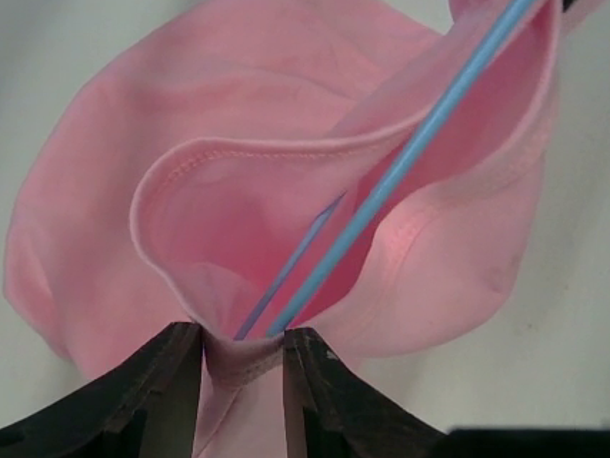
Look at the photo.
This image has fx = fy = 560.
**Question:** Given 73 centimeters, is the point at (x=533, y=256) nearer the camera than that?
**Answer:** Yes.

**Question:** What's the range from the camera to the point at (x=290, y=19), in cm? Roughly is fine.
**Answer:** The point at (x=290, y=19) sits about 47 centimeters away.

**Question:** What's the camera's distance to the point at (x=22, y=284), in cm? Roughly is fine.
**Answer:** About 42 centimeters.

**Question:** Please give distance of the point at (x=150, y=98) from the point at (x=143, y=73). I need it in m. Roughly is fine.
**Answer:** Approximately 0.02 meters.

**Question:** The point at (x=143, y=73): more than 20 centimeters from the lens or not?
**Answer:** Yes.

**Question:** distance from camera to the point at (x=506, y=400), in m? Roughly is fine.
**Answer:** Approximately 0.39 meters.

